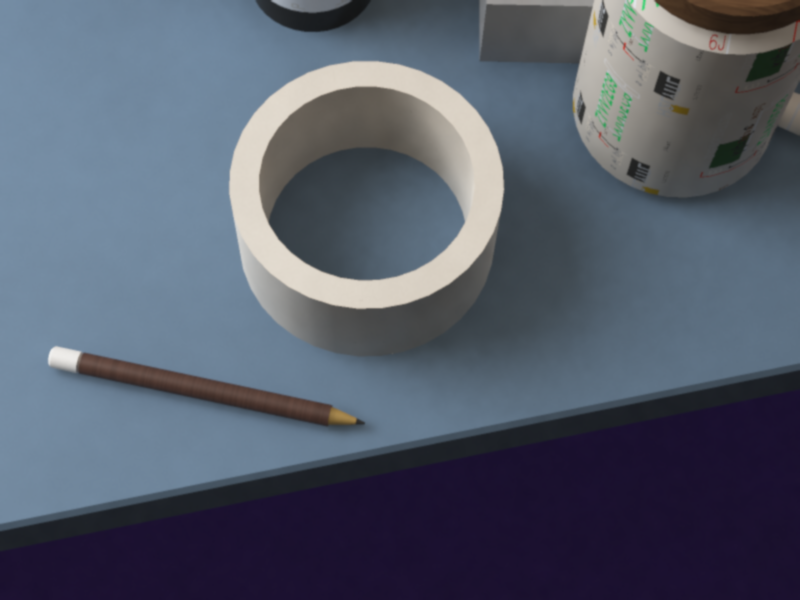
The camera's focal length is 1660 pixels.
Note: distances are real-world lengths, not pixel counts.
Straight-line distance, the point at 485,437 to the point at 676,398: 7.3 cm.
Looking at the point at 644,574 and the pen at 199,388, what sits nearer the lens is the pen at 199,388.
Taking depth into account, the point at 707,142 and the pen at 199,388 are 20.1 cm apart.
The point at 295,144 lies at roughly 61.8 cm from the camera.
